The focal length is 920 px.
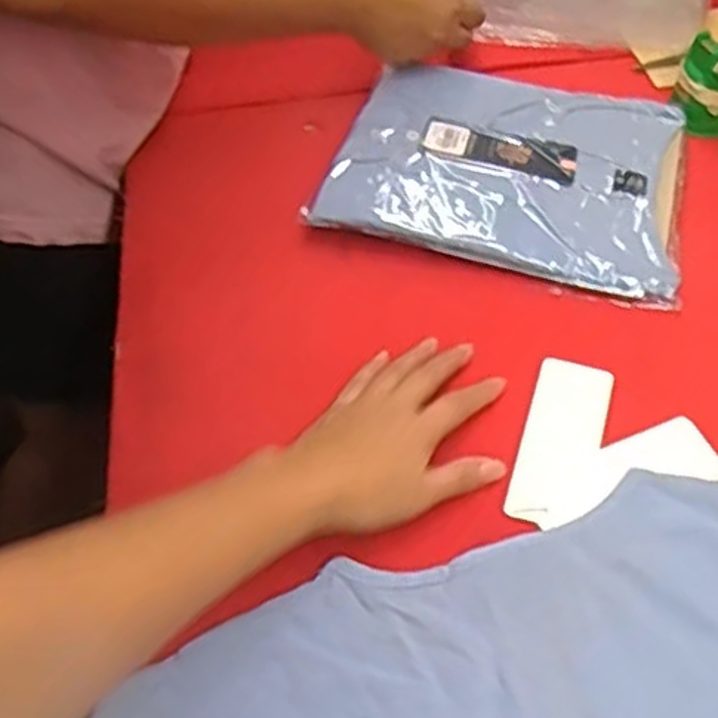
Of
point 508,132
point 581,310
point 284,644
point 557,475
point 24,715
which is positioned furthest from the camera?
point 508,132

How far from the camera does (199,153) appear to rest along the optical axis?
726 millimetres

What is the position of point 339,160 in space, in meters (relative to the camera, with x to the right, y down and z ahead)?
(-0.015, -0.155, 0.710)

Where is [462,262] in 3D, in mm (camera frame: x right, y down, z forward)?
(75, -70, 664)

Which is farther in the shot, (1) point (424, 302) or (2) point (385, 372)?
(1) point (424, 302)

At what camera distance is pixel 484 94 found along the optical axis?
0.771 m

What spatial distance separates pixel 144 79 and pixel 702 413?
1.580ft

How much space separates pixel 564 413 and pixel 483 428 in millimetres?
55

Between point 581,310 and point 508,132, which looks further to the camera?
point 508,132

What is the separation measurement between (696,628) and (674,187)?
13.71 inches

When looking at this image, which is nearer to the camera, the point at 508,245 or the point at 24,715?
the point at 24,715

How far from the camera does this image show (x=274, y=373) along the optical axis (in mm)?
635

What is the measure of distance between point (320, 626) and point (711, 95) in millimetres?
517

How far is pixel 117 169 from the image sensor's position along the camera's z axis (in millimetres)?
782

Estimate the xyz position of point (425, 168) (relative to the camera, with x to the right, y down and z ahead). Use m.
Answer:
(0.051, -0.147, 0.698)

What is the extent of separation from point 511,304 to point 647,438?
133 millimetres

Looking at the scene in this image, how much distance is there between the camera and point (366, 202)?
2.242 ft

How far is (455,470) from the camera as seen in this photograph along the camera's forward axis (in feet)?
1.789

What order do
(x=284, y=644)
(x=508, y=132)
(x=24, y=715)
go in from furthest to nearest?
(x=508, y=132)
(x=284, y=644)
(x=24, y=715)

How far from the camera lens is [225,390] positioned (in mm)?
626

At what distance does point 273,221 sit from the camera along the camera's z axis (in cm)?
68.6

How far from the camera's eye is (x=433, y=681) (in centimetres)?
48.7

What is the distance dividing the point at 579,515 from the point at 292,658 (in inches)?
7.01
